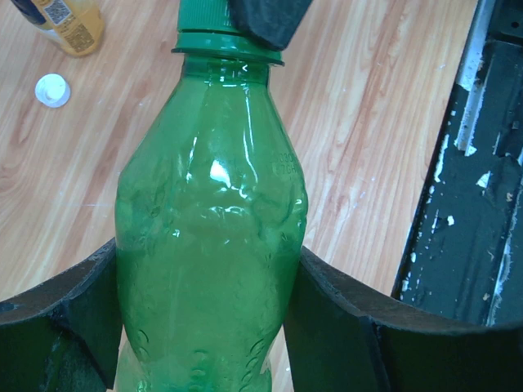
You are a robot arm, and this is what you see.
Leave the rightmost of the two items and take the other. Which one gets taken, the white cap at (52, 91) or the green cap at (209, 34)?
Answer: The white cap.
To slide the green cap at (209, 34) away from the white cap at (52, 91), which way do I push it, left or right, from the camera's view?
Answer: Right.
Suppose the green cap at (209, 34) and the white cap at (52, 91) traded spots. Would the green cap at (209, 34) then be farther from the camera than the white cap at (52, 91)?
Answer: Yes.
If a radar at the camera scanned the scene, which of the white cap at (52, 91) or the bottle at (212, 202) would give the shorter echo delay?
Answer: The bottle.
